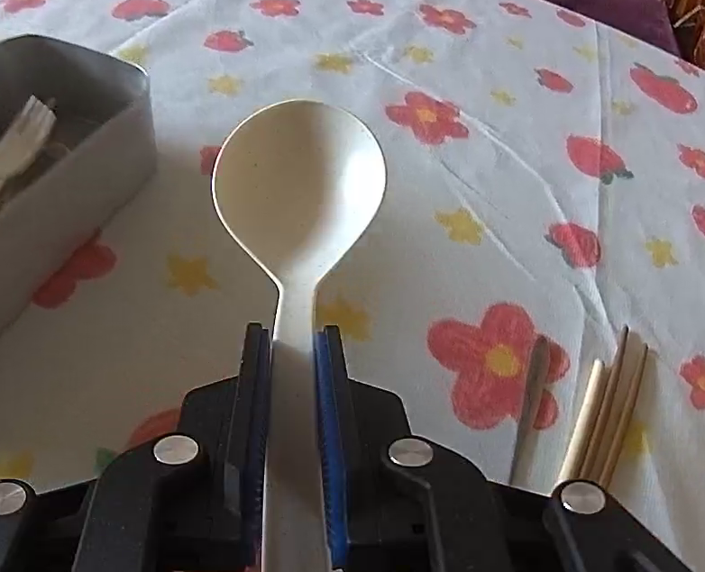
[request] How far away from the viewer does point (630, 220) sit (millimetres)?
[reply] 326 mm
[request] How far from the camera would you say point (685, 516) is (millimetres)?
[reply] 208 mm
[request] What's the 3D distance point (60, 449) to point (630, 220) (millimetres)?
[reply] 338 mm
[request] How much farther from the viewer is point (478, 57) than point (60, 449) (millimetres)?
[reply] 236 mm
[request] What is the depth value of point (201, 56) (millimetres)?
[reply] 367 mm
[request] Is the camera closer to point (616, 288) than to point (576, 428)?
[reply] no
